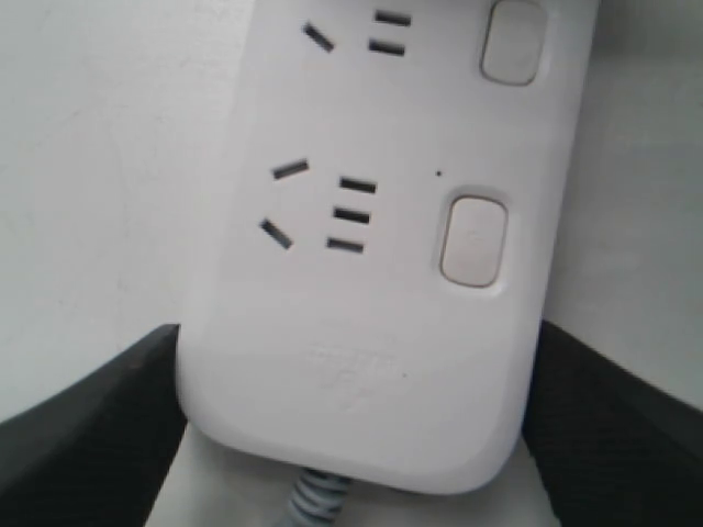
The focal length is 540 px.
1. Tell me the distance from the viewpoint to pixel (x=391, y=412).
103 millimetres
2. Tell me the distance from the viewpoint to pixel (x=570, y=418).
97 millimetres
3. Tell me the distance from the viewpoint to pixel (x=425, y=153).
108 millimetres
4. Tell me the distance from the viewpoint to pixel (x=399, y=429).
103 millimetres
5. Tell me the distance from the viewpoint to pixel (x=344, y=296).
106 millimetres
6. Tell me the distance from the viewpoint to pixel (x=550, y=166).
107 millimetres
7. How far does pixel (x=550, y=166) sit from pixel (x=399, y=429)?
59 millimetres
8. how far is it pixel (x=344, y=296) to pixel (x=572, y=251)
63 millimetres
